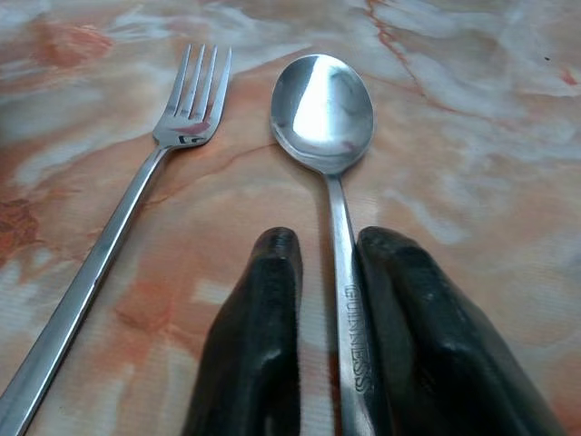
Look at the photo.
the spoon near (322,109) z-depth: 14.9 cm
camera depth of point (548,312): 10.6 cm
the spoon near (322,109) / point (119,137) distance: 8.0 cm
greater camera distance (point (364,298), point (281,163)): Point (281,163)
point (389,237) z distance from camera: 10.0 cm
